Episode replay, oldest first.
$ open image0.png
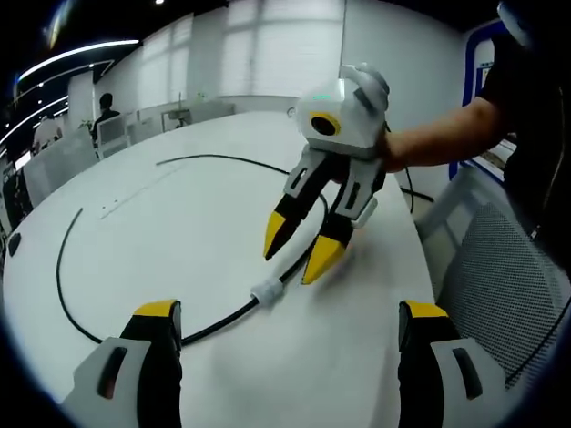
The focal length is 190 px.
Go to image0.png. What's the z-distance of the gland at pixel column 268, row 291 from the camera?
18.0 centimeters

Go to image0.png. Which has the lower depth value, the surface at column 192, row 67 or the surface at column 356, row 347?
the surface at column 356, row 347

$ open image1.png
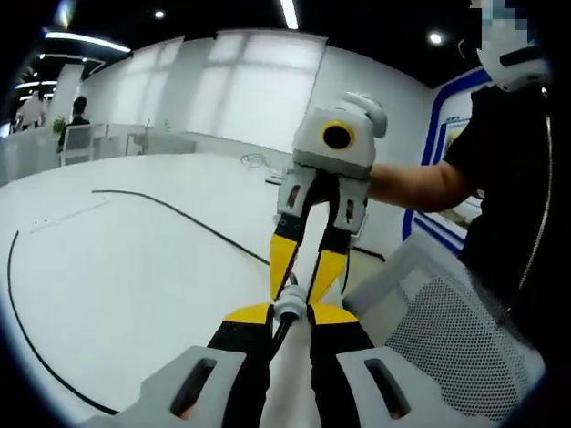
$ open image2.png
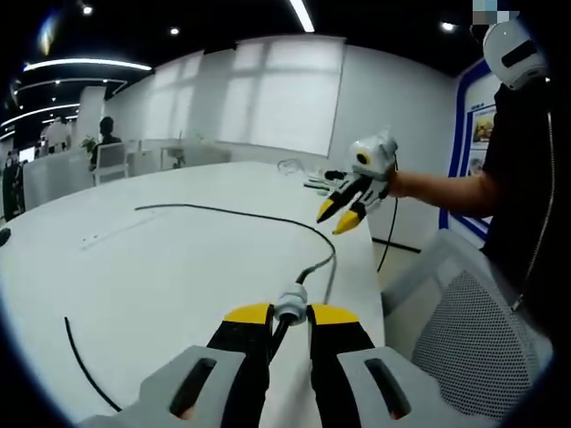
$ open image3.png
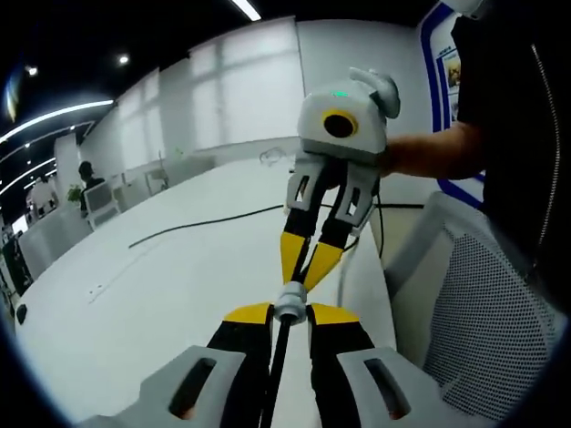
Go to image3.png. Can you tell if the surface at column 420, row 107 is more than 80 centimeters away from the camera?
yes

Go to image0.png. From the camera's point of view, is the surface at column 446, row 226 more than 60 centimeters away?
no

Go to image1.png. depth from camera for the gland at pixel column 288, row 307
11.6 centimeters

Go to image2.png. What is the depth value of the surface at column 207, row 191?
76.7 centimeters

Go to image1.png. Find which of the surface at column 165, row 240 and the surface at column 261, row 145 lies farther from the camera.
the surface at column 261, row 145

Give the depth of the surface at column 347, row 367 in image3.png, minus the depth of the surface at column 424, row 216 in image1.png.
-169.4 centimeters

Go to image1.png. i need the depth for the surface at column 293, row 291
12.8 centimeters

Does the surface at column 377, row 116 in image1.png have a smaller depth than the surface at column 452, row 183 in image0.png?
yes

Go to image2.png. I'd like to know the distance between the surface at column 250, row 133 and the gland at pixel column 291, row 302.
280.2 centimeters

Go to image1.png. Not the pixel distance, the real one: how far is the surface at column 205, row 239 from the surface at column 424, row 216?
219.5 centimeters

